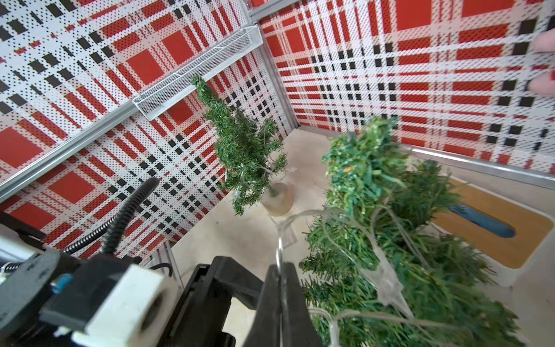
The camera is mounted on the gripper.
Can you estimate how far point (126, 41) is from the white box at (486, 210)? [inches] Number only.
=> 36.6
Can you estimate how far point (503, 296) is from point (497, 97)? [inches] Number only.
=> 14.5
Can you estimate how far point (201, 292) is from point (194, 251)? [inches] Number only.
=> 22.6
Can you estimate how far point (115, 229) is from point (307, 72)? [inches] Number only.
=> 29.3
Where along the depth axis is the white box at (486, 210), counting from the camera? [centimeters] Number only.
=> 35.9
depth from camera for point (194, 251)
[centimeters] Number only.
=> 66.7
